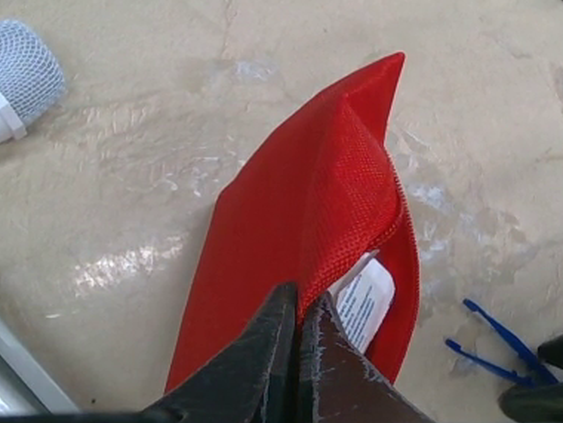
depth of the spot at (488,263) 354 millimetres.
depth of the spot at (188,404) 78 millimetres.
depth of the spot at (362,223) 135 millimetres.
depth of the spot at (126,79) 309 millimetres.
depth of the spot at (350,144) 157 millimetres.
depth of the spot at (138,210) 295 millimetres.
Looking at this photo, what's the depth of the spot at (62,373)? 267 millimetres.
